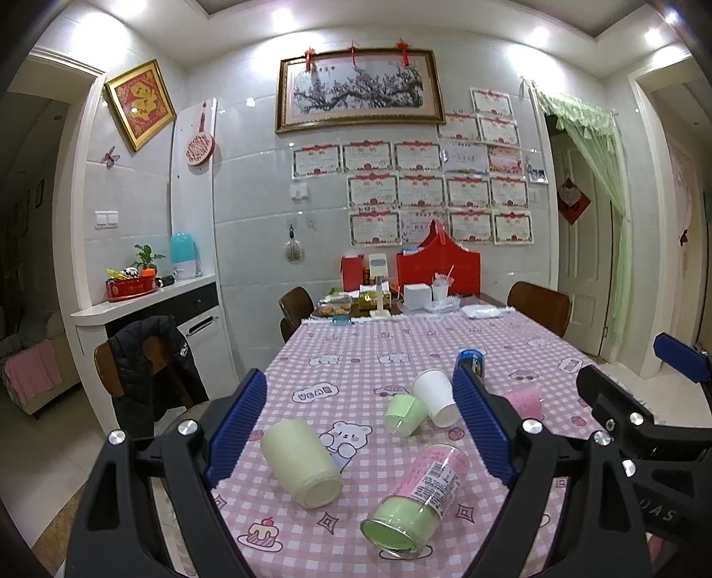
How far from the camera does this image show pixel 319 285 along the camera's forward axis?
5.002 ft

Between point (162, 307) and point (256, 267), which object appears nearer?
point (162, 307)

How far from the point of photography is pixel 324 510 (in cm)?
25.2

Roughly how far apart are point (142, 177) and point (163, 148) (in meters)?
0.309

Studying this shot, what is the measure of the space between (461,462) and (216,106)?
2.064 m

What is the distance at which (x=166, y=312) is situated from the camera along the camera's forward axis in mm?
1057

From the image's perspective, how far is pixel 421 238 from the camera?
1442mm

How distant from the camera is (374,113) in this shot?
1.284m

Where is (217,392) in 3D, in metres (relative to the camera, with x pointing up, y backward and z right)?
(-0.569, -1.423, -0.845)

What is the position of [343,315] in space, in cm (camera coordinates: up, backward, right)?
(-6.9, -108.6, -5.7)

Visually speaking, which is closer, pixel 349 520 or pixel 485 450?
pixel 485 450

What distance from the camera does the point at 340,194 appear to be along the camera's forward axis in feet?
4.633

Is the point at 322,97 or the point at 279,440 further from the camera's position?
the point at 322,97

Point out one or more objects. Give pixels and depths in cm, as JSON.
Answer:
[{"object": "small green cup", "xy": [404, 414], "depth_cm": 37.1}, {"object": "white paper cup", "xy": [436, 397], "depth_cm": 40.1}, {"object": "black jacket", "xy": [132, 364], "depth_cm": 68.0}, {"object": "cream cup", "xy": [300, 462], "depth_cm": 26.2}]

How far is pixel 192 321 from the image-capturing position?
4.144 feet

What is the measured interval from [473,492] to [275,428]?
0.869 feet

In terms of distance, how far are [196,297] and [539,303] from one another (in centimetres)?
168.3

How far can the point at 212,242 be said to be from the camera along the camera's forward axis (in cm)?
147.7
